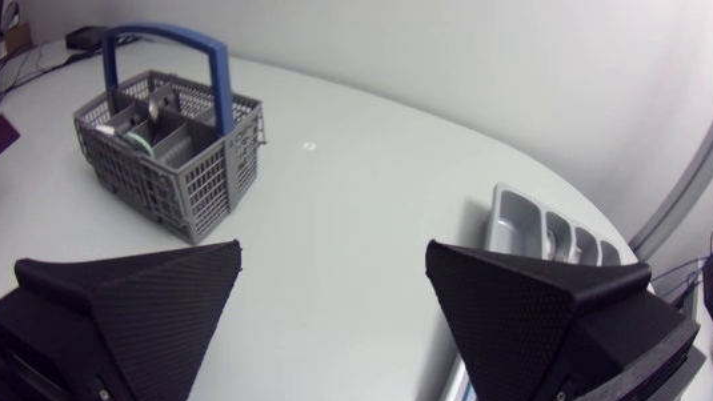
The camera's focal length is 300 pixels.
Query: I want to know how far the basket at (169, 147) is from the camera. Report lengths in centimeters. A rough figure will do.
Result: 28
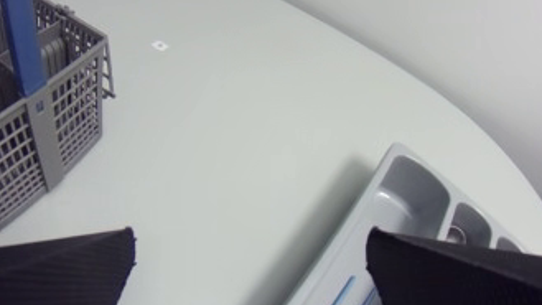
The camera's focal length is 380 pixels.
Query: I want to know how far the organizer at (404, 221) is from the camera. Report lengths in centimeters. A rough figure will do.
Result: 39
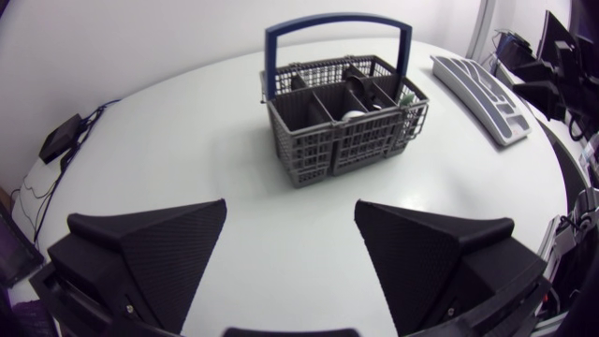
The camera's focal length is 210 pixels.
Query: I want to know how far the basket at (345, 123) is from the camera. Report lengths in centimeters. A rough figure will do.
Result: 23
